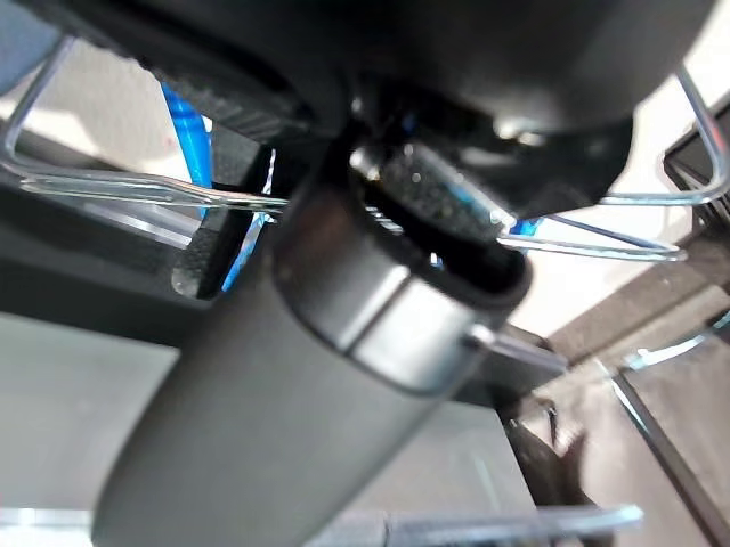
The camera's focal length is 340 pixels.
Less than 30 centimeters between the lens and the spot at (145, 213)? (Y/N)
N.

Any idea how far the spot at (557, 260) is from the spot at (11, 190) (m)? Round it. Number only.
1.17

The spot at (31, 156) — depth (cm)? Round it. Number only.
49

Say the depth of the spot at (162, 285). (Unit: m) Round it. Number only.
0.64

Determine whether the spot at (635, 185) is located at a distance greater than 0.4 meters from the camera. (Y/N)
Y.

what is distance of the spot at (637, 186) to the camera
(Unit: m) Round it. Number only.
0.80

